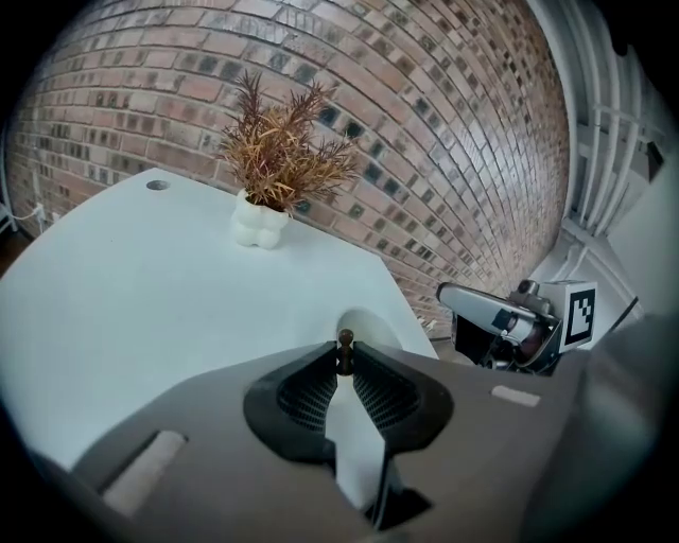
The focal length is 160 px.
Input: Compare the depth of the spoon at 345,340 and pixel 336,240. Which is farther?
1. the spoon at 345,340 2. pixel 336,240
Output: 2. pixel 336,240
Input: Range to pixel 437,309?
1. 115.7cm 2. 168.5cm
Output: 1. 115.7cm
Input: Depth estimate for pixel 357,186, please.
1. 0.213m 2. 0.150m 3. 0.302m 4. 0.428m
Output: 4. 0.428m
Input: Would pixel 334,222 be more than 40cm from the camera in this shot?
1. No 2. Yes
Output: 2. Yes
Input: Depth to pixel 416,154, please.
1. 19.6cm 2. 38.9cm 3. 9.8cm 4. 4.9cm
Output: 2. 38.9cm
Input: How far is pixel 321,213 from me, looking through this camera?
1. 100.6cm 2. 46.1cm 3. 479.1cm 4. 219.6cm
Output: 2. 46.1cm
